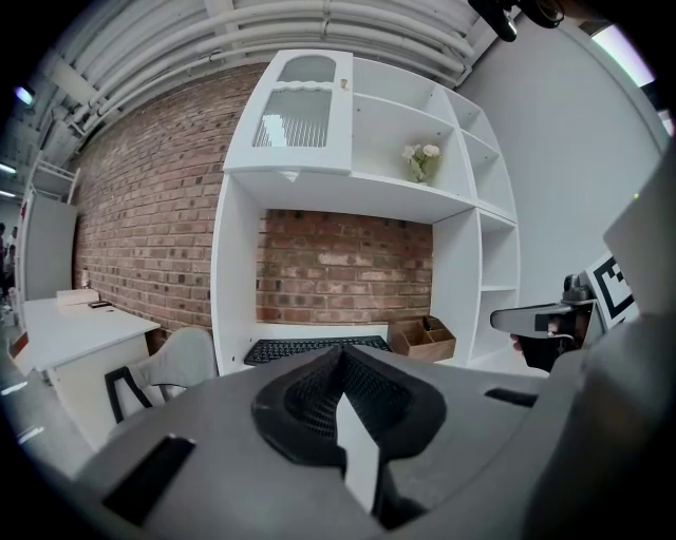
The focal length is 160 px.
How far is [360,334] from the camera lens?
1.879ft

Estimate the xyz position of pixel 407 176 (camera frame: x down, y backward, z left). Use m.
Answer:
(-0.401, -0.610, -0.292)

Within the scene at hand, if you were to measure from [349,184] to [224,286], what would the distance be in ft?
1.306

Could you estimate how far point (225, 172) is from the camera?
0.297 meters

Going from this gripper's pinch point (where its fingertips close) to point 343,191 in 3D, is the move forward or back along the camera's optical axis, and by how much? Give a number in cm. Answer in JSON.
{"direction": "forward", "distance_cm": 30.6}

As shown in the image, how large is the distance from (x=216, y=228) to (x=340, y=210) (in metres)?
0.402

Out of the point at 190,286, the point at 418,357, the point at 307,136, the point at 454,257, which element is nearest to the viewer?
the point at 307,136

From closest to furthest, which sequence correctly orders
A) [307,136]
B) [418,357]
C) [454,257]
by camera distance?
[307,136], [418,357], [454,257]

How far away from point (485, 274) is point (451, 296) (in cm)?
28.9

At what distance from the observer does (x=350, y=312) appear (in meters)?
0.655

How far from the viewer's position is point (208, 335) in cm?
50.8

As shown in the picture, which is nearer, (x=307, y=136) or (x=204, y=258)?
(x=307, y=136)

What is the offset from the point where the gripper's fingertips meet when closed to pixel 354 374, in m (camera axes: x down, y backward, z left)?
(0.015, 0.019, -0.001)

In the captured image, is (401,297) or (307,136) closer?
(307,136)

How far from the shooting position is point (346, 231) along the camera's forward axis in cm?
65.5

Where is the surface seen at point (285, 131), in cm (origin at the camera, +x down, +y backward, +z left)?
(-33.9, -31.0, 13.3)

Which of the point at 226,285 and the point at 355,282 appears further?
the point at 355,282

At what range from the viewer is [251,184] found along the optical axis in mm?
363

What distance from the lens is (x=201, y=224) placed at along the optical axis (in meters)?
0.569

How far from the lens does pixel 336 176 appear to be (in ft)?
1.124

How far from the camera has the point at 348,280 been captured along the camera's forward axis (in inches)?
25.79

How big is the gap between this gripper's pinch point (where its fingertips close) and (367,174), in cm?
36.9

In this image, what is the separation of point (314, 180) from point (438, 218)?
0.489 meters

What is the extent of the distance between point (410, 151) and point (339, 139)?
14.56 inches

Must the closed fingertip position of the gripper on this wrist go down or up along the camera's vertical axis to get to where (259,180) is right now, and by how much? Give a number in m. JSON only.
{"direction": "up", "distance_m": 0.277}

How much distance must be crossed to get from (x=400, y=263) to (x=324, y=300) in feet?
1.212

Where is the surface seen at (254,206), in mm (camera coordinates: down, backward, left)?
(-205, -467, 281)
